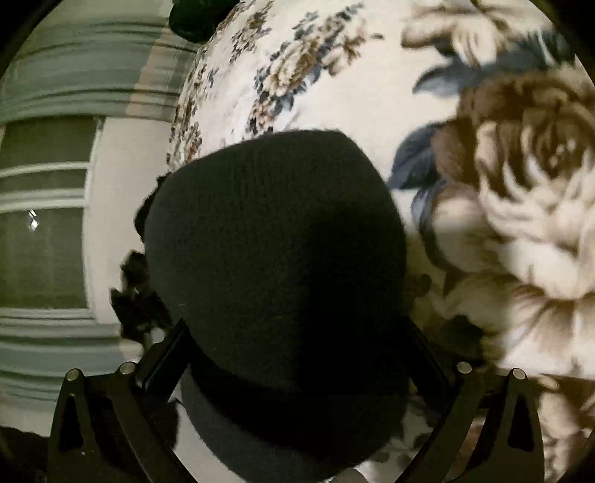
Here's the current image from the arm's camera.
How far into the scene is point (438, 295), counting from the camera? Reply in plain English.
Answer:
Estimated at 123 millimetres.
Is point (121, 237) in front of point (479, 261), as seen from the camera? Return a boolean.
Answer:
false
Please compute the straight-line distance between point (404, 112) and point (155, 359). Reply in plain English.
Answer:
Roughly 201 millimetres in a straight line.
Depth estimate for point (155, 359), please. Reply in plain English.
Answer:
It's about 78 millimetres away.
Compare point (353, 97) with point (453, 322): which one is closer to the camera? Reply in plain English.
Answer:
I'd say point (453, 322).
Given 70 millimetres, is point (404, 112) nearer the camera than that? Return a boolean.
Answer:
false
